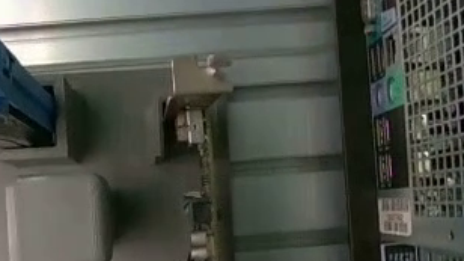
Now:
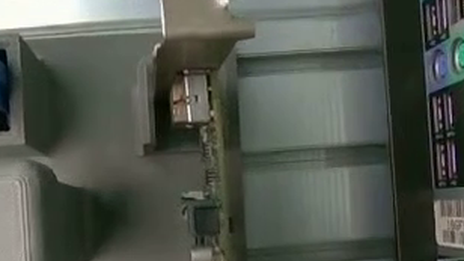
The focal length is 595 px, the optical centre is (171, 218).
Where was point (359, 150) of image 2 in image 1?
[322, 159]
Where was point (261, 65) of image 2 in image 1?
[246, 92]
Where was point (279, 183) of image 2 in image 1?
[259, 184]
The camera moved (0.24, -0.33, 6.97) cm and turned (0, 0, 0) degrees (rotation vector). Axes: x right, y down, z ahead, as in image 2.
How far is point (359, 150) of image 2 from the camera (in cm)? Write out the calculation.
Same point in image 1: (322, 159)
Lens distortion: small
With the camera's turn undone = (322, 159) rotated by (0, 0, 0) degrees = (322, 159)
Disparity in x = 322 - 359 = -37 px
Pixels from centre = 322 - 171 = 151 px
Depth = (focal length * move right - pixels from centre * move ahead) / disparity = (595 * 0.24 - 151 * 6.97) / (-37) = (142.8 - 1052.47) / (-37) = -909.67 / (-37) = 24.6 cm
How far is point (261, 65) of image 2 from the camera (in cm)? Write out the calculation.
Same point in image 1: (246, 92)
Lens distortion: small
With the camera's turn undone = (246, 92) rotated by (0, 0, 0) degrees = (246, 92)
Disparity in y = 92 - 65 = 27 px
Pixels from centre = 92 - 218 = -126 px
Depth = (focal length * move down - pixels from centre * move ahead) / disparity = (595 * (-0.33) - (-126) * 6.97) / 27 = (-196.35 - (-878.22)) / 27 = 681.87 / 27 = 25.3 cm
